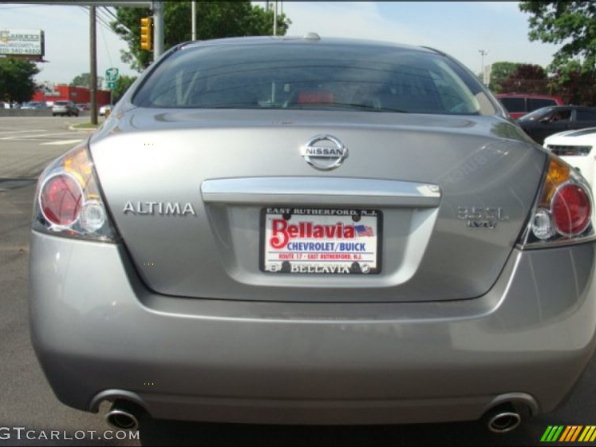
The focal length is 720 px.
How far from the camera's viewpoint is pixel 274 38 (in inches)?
138

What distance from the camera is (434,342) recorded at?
2122 millimetres

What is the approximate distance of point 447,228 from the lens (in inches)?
85.7

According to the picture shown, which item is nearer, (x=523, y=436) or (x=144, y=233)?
(x=144, y=233)

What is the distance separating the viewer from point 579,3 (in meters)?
19.4

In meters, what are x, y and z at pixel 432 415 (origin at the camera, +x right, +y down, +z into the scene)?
(0.42, 0.60, 2.23)

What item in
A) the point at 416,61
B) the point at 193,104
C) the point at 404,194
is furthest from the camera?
the point at 416,61

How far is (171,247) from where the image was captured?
85.7 inches

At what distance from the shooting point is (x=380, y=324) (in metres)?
2.12

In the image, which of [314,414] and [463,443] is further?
[463,443]

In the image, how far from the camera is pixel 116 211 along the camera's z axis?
2186 millimetres

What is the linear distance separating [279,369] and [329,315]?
0.22 metres

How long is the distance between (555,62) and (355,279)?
2111 centimetres

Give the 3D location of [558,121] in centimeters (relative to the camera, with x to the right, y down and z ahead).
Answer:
(587, -229, 1609)

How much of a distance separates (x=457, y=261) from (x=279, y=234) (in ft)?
1.81

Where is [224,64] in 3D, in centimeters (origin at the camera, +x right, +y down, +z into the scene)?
(-31, -68, 305)

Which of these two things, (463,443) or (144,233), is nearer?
(144,233)

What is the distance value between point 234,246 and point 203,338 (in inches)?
11.4

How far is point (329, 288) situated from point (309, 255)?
0.12m

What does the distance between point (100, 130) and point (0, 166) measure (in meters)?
11.9

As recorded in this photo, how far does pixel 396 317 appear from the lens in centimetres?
214

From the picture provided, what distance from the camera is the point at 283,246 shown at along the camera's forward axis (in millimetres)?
2188

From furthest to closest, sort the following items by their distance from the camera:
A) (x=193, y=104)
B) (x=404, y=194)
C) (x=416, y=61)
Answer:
(x=416, y=61) → (x=193, y=104) → (x=404, y=194)
